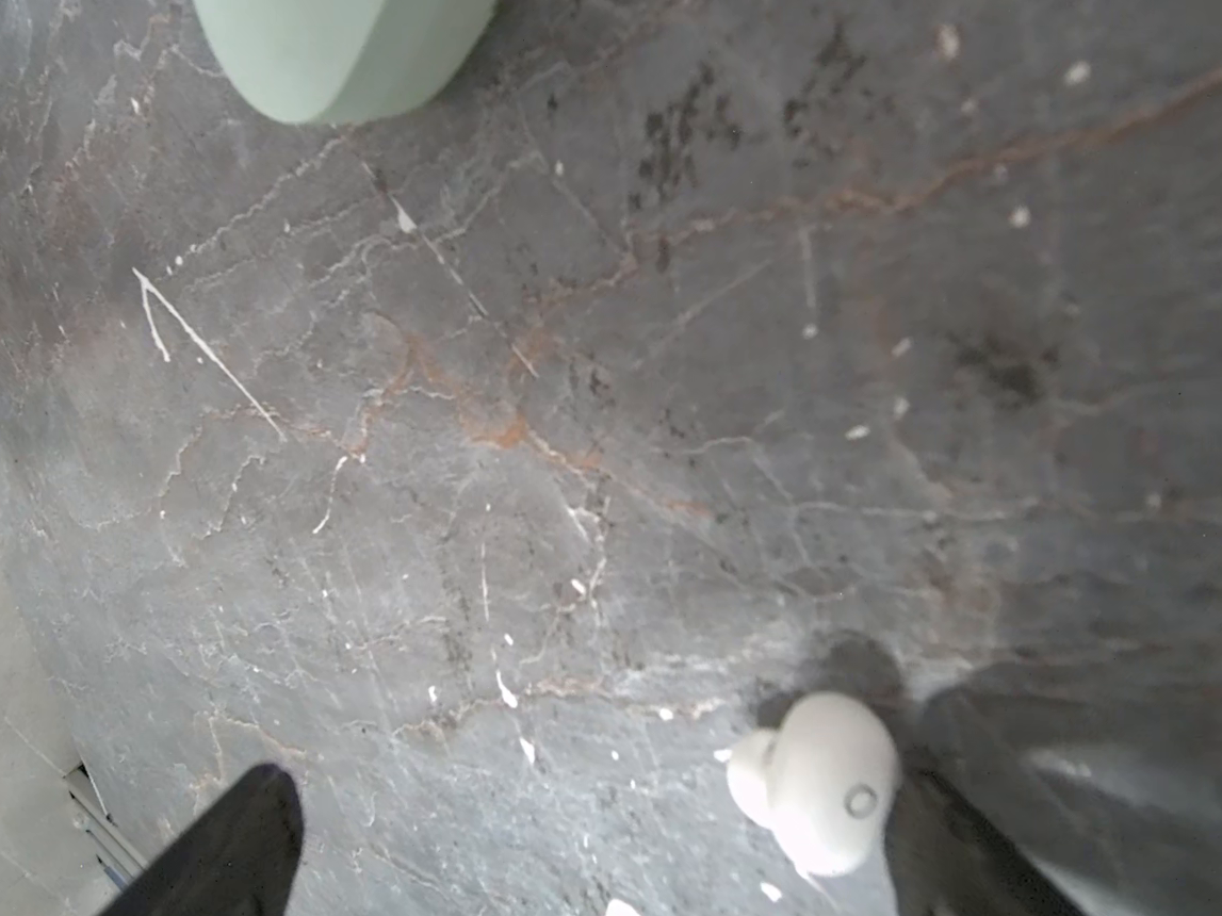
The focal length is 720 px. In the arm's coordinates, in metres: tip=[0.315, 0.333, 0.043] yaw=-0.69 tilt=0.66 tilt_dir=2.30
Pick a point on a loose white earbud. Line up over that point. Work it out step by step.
Loose white earbud: at (818, 783)
Going straight down, the gripper lands at: (703, 665)
Gap right in the image ≈ 0.023 m
Gap up in the image ≈ -0.001 m
Image right, in the arm's axes = (cos(yaw), sin(yaw)) = (cos(-0.69), sin(-0.69)) = (0.771, -0.637)
Image up, in the arm's axes = (-sin(yaw), cos(yaw)) = (0.637, 0.771)
Move = gap right · image right + gap up · image up = 0.023 · (0.771, -0.637) + (-0.001) · (0.637, 0.771) = (0.017, -0.015) m
New position = tip + move = (0.315, 0.333) + (0.017, -0.015) = (0.332, 0.318) m
Distance to move = √(0.017² + (-0.015)²) = 0.023 m
Lined up to begin with (within 0.02 m)? 0.023 ≥ 0.02, so no
